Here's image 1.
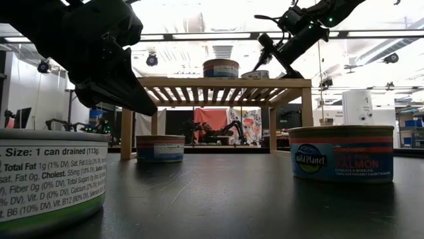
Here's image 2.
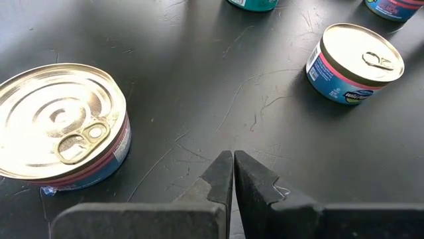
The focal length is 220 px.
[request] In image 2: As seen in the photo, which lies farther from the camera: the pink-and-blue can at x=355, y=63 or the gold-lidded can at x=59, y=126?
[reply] the pink-and-blue can
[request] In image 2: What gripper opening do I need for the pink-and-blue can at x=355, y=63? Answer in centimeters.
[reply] 7.5 cm
